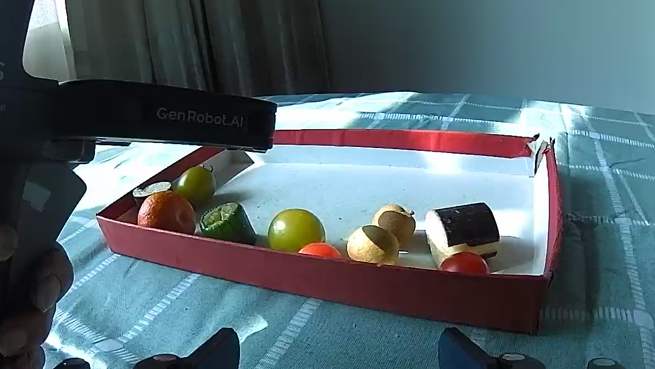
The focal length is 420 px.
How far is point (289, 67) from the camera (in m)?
1.303
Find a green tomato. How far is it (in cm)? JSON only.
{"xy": [195, 183], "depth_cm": 34.5}
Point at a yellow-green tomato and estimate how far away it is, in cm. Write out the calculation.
Pixel: (295, 230)
Endpoints: (268, 230), (324, 230)
Size in pixels = 324 − 268 = 56 px
Physical size ≈ 3.5 cm
Depth = focal length × physical size / size in pixels = 420 × 3.5 / 56 = 26.2 cm
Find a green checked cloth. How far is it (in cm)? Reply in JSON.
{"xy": [650, 310], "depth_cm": 17.7}
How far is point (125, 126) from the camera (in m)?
0.119
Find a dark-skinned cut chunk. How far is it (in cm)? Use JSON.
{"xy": [466, 227], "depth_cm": 22.1}
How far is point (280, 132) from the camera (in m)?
0.408
